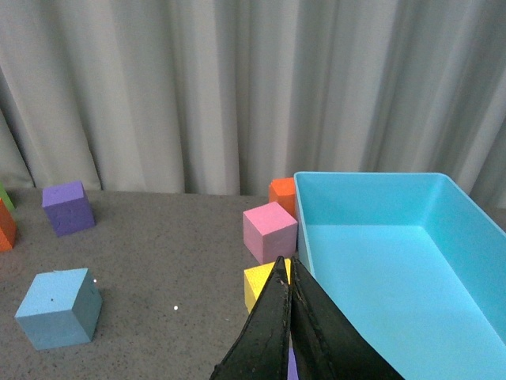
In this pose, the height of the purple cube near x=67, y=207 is 7 centimetres.
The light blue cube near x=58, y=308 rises 7 centimetres from the table.
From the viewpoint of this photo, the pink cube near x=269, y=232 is 43 centimetres away.
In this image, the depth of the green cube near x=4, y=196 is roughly 55 centimetres.
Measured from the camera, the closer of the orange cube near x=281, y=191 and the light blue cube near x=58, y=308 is the light blue cube.
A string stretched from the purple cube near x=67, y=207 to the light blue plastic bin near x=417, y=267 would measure 54 centimetres.
